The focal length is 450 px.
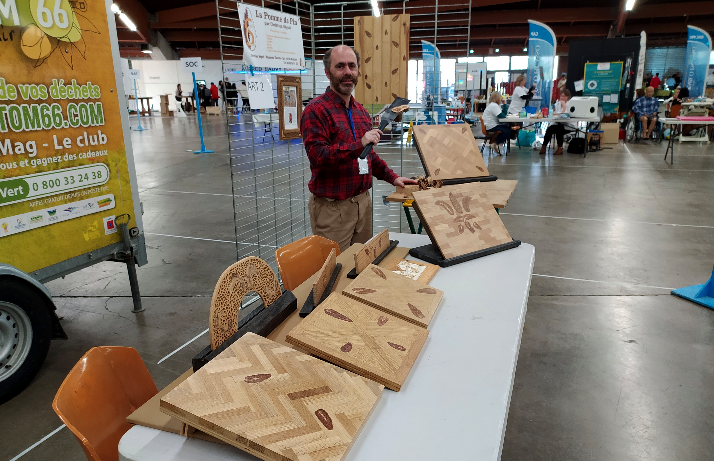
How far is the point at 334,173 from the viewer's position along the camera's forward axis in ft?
7.72

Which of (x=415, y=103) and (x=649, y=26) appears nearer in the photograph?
(x=415, y=103)

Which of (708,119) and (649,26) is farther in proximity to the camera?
(649,26)

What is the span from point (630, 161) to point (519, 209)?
4725 mm

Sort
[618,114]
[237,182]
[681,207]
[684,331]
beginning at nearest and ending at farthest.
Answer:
[684,331], [681,207], [237,182], [618,114]

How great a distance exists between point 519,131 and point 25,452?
11071 millimetres

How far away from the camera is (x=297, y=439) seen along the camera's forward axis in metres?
0.78

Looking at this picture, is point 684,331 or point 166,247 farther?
point 166,247

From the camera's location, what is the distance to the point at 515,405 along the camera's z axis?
2092 mm

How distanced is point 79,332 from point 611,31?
928 inches

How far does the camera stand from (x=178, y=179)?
23.9 ft

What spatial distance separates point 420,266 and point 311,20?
88.7 inches

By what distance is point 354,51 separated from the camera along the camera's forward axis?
2.34m

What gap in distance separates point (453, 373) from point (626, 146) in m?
11.9

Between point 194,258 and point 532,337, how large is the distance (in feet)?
9.24

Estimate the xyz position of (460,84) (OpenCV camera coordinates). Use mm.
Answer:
(4355, -6150, 18875)

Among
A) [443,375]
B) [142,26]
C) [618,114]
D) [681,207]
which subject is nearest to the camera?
[443,375]

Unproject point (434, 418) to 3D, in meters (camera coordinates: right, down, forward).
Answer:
(0.16, 0.39, 0.92)

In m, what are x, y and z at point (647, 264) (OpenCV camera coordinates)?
(2.42, 0.28, 3.74)

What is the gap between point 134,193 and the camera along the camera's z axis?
2676 millimetres

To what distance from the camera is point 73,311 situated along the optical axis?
3.01 meters

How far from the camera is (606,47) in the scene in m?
12.5

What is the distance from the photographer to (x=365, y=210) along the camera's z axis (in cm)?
256
